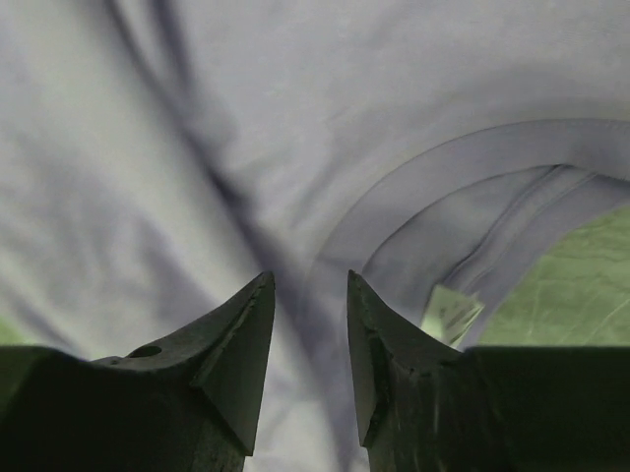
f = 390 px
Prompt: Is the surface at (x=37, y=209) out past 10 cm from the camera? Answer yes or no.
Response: yes

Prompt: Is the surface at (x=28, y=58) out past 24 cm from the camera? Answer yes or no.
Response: no

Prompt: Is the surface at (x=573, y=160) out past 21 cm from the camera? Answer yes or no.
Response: no

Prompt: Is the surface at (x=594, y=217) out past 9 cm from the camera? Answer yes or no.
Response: yes

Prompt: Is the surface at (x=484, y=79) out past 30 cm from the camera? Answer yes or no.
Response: no

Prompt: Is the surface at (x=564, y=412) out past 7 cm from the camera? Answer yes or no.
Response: no

